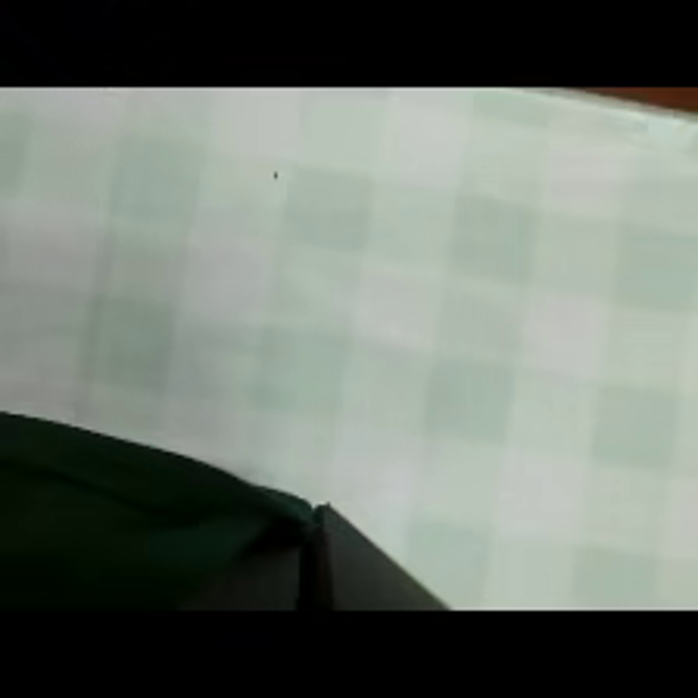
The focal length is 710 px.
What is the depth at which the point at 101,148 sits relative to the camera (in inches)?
12.89

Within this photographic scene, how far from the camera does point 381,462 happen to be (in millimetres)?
332

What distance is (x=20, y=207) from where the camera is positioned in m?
0.325

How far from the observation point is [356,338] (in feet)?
1.086

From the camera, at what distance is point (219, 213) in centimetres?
32.8

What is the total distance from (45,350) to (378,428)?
157 mm

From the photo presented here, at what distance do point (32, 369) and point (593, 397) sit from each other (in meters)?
0.260

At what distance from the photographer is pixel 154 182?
326 mm

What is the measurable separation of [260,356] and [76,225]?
103 millimetres

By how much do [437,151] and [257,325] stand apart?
120 mm

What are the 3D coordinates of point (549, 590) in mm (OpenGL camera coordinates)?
(116, -95, -335)

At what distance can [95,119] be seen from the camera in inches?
12.99

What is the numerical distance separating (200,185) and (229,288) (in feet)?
0.160

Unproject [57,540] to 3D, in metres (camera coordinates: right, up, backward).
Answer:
(-0.109, -0.068, -0.317)

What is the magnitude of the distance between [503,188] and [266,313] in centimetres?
12.8

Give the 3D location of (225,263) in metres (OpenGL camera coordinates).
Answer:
(-0.035, 0.057, -0.328)

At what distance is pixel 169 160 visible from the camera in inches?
12.96

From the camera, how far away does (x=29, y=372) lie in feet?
1.065
